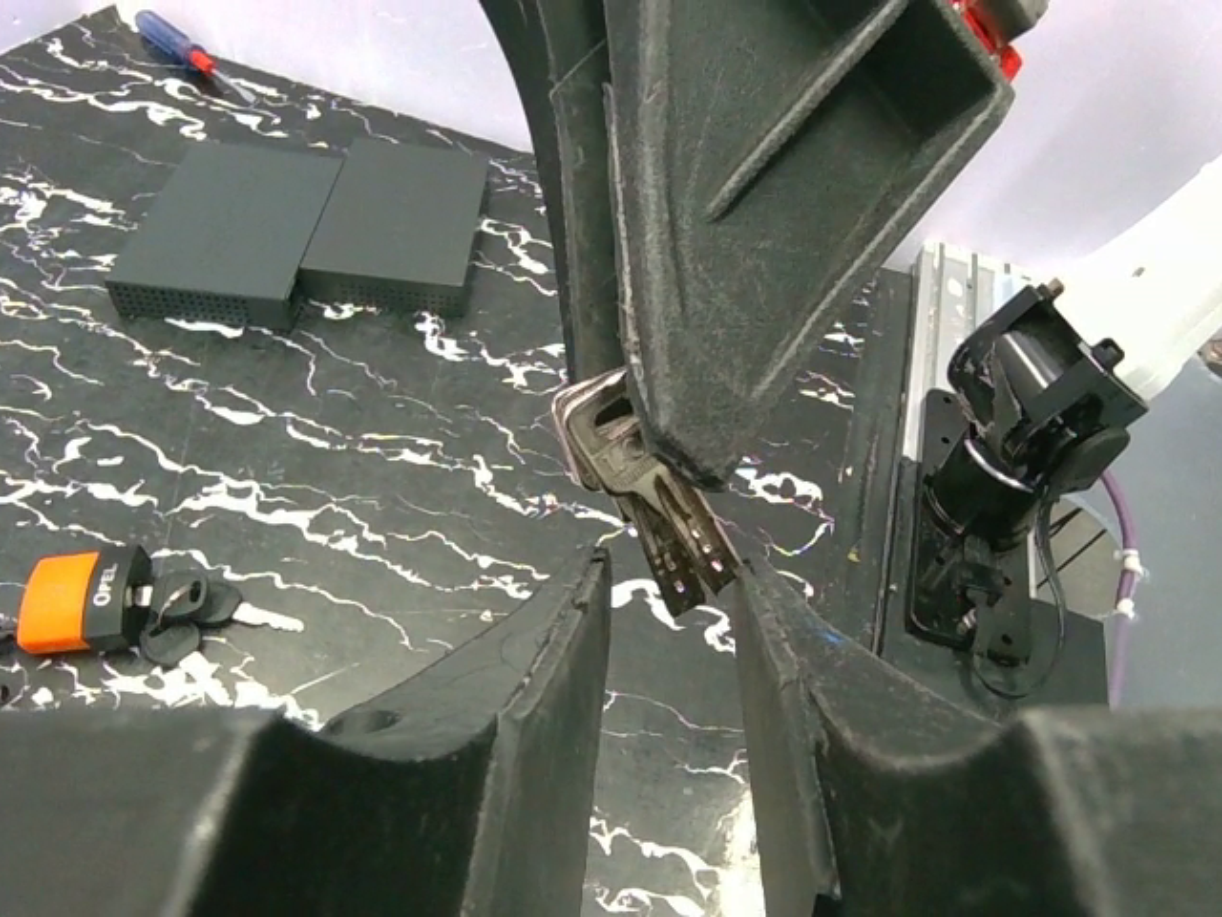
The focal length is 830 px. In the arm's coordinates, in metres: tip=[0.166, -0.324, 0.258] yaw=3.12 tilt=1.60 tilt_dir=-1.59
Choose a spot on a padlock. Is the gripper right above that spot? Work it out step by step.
Padlock: pixel (81, 612)
Where the gripper would land: (668, 564)
Gap right in the picture ≈ -0.214 m
Gap up in the picture ≈ 0.098 m (as if seen from straight overhead; perspective puts the point's pixel below the landing spot)
Picture right, in the arm's axes = (cos(yaw), sin(yaw)) = (cos(3.12), sin(3.12)) = (-1.000, 0.022)
Picture up, in the arm's axes = (-sin(yaw), cos(yaw)) = (-0.022, -1.000)
Move = gap right × picture right + gap up × picture up = -0.214 × (-1.000, 0.022) + 0.098 × (-0.022, -1.000) = (0.212, -0.103) m
Target = tip + move = (0.166, -0.324) + (0.212, -0.103) = (0.378, -0.427) m
Length of the move = √(0.212² + (-0.103)²) = 0.236 m
Lined up (within 0.02 m)? 0.236 ≥ 0.02, so no
